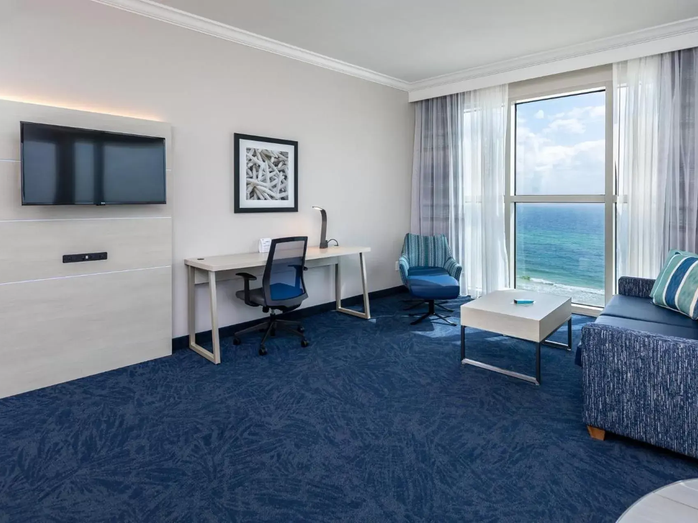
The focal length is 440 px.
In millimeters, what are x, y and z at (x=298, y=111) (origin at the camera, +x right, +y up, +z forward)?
(-546, 1628, 4767)

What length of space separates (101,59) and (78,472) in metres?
2.91

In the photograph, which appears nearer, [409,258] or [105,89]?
[105,89]

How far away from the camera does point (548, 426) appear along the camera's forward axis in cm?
252

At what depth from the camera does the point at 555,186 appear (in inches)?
204

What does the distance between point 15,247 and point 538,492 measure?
346 cm

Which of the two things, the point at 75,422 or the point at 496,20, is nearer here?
the point at 75,422

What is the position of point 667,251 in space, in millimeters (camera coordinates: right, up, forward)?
(3067, 93, 4143)

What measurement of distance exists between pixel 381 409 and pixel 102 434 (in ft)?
5.33

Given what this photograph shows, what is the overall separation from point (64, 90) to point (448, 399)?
3.50m

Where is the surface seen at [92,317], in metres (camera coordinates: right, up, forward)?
(-1.93, -0.42, 3.36)

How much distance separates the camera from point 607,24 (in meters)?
3.93

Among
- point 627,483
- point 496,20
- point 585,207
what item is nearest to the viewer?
point 627,483

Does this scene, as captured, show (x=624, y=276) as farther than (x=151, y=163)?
Yes

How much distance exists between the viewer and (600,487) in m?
1.97

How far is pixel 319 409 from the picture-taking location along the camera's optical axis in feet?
9.18

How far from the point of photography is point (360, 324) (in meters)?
4.69

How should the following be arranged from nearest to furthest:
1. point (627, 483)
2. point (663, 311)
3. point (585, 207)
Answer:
point (627, 483) → point (663, 311) → point (585, 207)

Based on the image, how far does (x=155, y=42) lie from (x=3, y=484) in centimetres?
326

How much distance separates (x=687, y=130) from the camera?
3.98 metres

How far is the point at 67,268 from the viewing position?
3.24 metres

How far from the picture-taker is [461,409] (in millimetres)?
2755

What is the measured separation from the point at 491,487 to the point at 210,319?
298 cm
